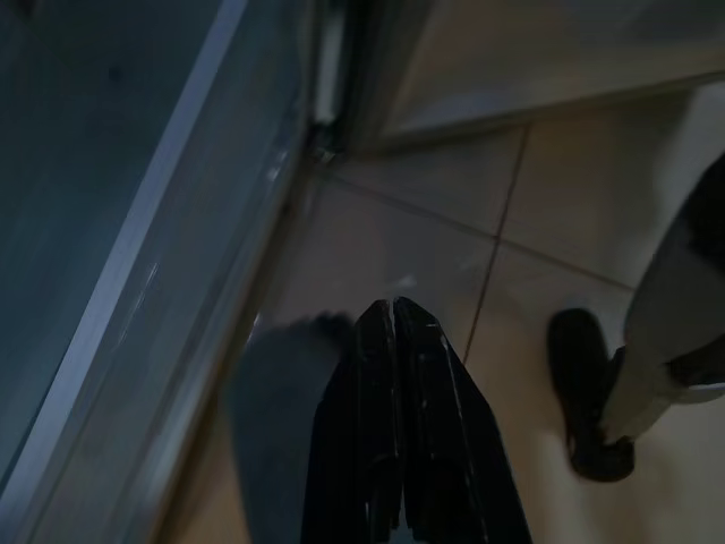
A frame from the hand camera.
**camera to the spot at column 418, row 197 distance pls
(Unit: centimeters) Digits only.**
60.2

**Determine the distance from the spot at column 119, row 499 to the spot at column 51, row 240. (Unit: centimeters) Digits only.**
25.4

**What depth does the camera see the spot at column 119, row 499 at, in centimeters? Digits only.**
31.5

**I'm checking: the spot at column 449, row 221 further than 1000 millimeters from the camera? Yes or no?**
No

